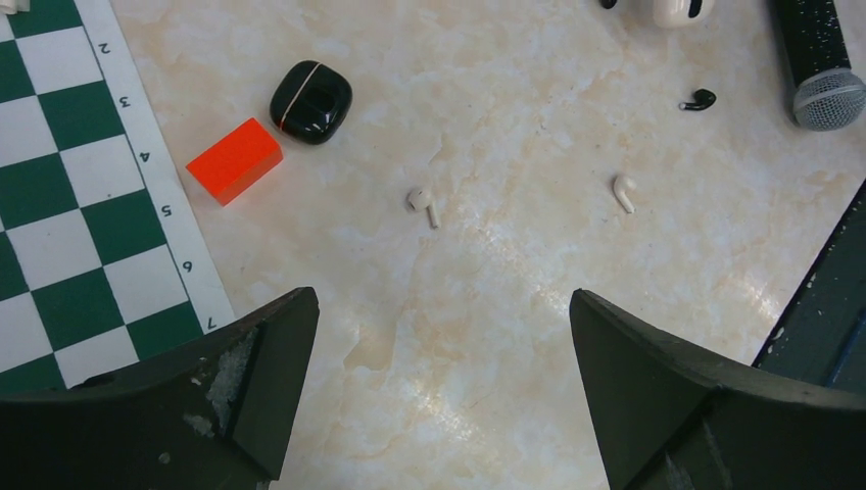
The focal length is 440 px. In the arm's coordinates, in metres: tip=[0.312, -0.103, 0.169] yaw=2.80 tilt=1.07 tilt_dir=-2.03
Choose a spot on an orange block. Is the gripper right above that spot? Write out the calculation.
Orange block: at (244, 155)
Spot straight below the gripper: (391, 316)
Error right in the picture ≈ -0.095 m
Error up in the picture ≈ 0.094 m
Picture right, in the arm's axes = (cos(yaw), sin(yaw)) = (cos(2.80), sin(2.80)) = (-0.942, 0.335)
Picture up, in the arm's axes = (-sin(yaw), cos(yaw)) = (-0.335, -0.942)
Move = error right · picture right + error up · picture up = -0.095 · (-0.942, 0.335) + 0.094 · (-0.335, -0.942) = (0.058, -0.120) m
Goal = tip + move = (0.312, -0.103) + (0.058, -0.120) = (0.370, -0.223) m
Length of the move = √(0.058² + (-0.120)²) = 0.133 m
Lined up (within 0.02 m)? 0.133 ≥ 0.02, so no
